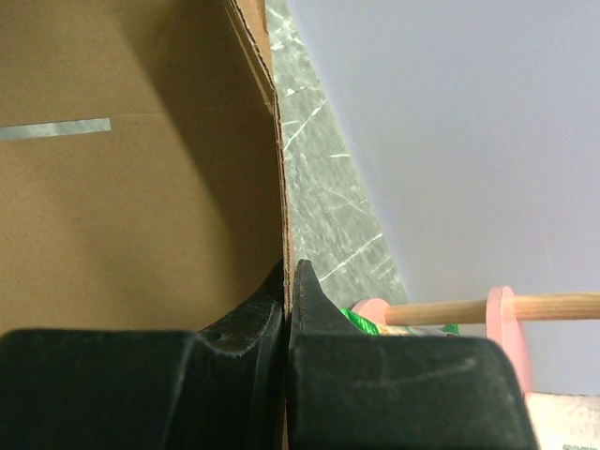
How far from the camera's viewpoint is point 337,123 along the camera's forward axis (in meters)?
0.579

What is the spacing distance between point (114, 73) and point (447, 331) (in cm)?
49.9

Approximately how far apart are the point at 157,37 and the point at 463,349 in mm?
171

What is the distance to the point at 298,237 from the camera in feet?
1.438

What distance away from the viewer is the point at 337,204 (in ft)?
1.739

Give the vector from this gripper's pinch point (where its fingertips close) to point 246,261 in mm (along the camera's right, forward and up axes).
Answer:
(-21, 11, 2)

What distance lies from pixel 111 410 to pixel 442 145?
0.564 metres

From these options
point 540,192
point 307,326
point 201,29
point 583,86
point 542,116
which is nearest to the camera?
point 307,326

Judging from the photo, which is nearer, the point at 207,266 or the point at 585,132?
the point at 207,266

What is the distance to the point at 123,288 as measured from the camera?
16.4 centimetres

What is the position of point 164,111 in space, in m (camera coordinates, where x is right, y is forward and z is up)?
(-0.063, 0.163, 0.050)

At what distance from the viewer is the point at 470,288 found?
63.4cm

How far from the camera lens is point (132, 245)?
6.56 inches

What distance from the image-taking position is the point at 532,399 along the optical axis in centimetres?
36.3

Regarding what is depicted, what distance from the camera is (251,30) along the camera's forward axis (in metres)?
0.130

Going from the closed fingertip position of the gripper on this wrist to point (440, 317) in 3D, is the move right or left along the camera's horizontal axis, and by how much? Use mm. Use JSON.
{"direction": "right", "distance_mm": 180}

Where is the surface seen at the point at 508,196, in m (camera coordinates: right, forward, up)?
(0.291, 0.528, 0.038)

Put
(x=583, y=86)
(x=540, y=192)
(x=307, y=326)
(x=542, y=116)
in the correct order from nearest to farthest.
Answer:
(x=307, y=326)
(x=583, y=86)
(x=542, y=116)
(x=540, y=192)

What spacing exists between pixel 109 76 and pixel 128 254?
0.263ft

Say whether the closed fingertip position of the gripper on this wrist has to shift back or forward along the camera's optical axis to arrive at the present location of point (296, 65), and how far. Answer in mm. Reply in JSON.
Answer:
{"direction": "forward", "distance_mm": 359}

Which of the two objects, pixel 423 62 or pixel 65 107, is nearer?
pixel 65 107

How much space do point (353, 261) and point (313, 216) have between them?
0.358 feet

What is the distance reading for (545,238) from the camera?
534 mm

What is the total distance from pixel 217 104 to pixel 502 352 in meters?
0.148

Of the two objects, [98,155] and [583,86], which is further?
[583,86]

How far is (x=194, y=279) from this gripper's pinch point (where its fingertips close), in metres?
0.048

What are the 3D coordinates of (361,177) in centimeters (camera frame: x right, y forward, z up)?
(9.0, 61.2, 7.5)
